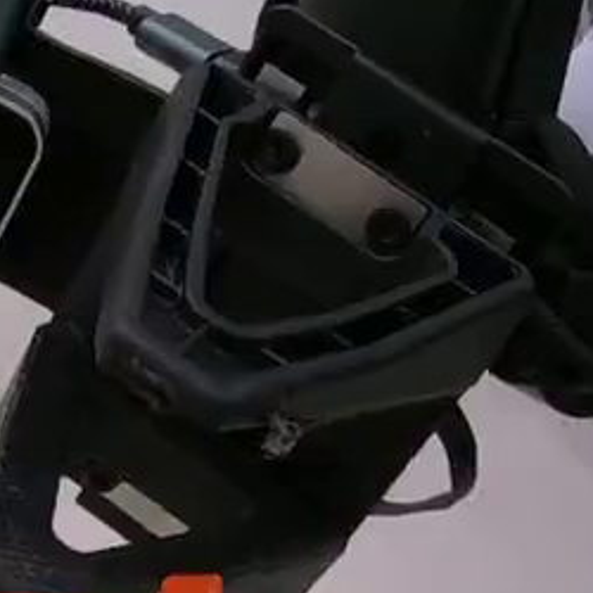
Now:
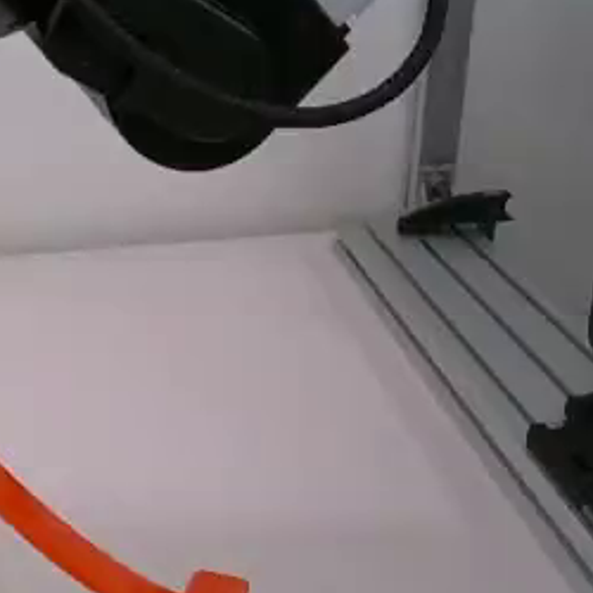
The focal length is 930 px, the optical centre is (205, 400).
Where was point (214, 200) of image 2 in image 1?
hidden
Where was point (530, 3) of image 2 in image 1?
out of view
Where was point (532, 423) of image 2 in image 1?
out of view
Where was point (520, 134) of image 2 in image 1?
out of view
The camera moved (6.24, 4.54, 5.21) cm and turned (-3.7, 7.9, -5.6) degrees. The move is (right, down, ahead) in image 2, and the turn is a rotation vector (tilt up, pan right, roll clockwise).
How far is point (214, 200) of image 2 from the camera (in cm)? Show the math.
Match in image 1: hidden, so can't triangulate
Depth by eye ~ 92.9 cm
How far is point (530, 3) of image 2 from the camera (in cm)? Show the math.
Match in image 1: out of view, so can't triangulate
Depth by eye ~ 83.8 cm
